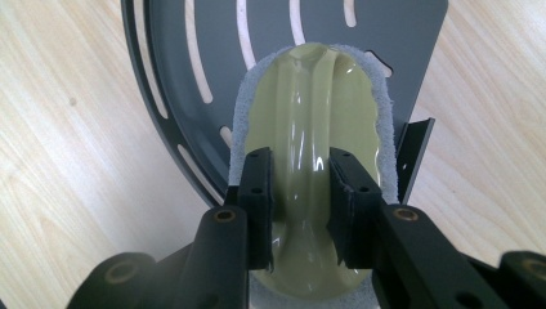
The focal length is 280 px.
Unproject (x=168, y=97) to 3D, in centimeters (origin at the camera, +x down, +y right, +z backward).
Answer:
(-4.4, -8.1, -21.6)

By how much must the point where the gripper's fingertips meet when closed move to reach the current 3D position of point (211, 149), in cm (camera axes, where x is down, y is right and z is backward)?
(-1.0, -5.6, -10.4)

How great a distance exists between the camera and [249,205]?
0.249 ft

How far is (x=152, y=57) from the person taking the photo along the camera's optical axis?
0.698 ft

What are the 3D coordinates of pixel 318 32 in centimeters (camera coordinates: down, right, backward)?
(-9.1, 3.5, -20.9)

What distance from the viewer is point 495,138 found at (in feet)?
0.676

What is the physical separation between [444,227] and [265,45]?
192 mm

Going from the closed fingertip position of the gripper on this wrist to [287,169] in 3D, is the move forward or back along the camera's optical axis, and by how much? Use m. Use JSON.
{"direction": "back", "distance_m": 0.019}

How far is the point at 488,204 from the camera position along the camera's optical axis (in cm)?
20.8

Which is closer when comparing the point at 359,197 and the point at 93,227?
the point at 359,197

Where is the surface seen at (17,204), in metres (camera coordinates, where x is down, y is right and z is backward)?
(0.041, -0.208, -0.226)

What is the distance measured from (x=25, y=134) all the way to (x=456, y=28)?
0.344m

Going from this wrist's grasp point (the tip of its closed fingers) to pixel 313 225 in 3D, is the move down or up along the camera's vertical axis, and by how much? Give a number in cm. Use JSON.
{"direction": "down", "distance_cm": 1.7}

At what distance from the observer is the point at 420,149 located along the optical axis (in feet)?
0.564

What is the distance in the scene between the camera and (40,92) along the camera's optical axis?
0.729 feet

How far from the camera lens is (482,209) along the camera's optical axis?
0.208 m

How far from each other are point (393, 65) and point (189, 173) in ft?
0.545

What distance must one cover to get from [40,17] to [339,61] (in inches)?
9.81

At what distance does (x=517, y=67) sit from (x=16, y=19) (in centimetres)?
38.6

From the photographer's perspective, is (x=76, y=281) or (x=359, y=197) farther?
(x=76, y=281)

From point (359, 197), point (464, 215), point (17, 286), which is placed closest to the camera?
point (359, 197)

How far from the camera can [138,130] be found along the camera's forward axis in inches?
8.63

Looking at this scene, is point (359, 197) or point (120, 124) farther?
point (120, 124)

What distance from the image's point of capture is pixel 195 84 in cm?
21.5

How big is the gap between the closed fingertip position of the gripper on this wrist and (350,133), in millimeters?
27

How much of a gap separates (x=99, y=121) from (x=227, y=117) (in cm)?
10.3

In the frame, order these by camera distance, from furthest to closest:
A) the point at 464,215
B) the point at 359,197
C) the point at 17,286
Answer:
the point at 17,286, the point at 464,215, the point at 359,197
